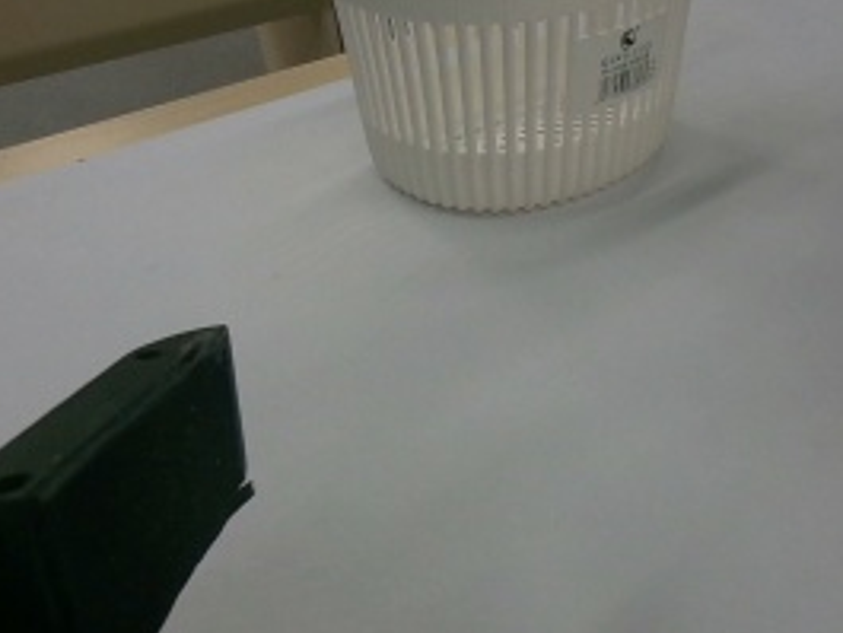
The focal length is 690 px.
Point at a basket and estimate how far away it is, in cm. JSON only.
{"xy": [516, 17], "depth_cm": 25.0}
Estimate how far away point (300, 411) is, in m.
0.22
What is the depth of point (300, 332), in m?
0.25
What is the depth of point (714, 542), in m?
0.18
